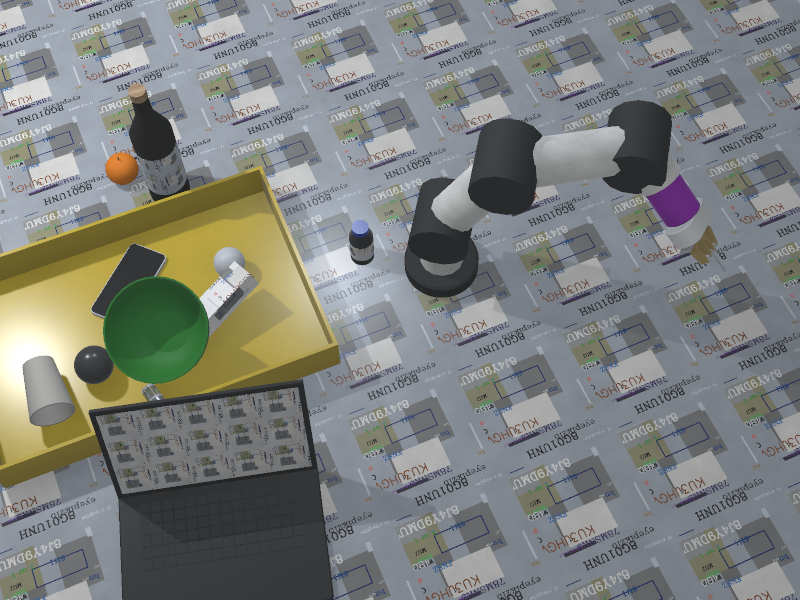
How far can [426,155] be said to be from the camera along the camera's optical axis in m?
2.23

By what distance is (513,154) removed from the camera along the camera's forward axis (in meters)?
1.75

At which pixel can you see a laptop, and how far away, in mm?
(218,496), 1899 mm

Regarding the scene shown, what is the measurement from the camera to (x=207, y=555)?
185.2cm

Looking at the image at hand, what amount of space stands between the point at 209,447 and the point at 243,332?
270mm

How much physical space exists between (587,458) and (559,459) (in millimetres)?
47

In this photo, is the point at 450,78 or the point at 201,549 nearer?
the point at 201,549

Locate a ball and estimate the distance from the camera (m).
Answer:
(93, 364), 1.957 m

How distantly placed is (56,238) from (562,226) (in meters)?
0.93

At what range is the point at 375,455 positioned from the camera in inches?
76.51

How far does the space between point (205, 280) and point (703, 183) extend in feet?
3.14

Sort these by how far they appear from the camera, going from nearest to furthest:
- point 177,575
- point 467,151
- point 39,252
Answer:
point 177,575, point 39,252, point 467,151

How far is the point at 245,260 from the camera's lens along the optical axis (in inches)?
83.59

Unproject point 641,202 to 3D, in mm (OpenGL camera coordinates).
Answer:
(457, 184, -2177)

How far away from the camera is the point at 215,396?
1783 mm

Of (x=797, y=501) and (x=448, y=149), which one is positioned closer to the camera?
(x=797, y=501)

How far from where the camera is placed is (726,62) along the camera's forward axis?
2.33 m

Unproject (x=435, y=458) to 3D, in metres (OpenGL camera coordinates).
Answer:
(0.060, -0.267, -1.940)

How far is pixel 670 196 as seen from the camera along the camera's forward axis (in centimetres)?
185.9
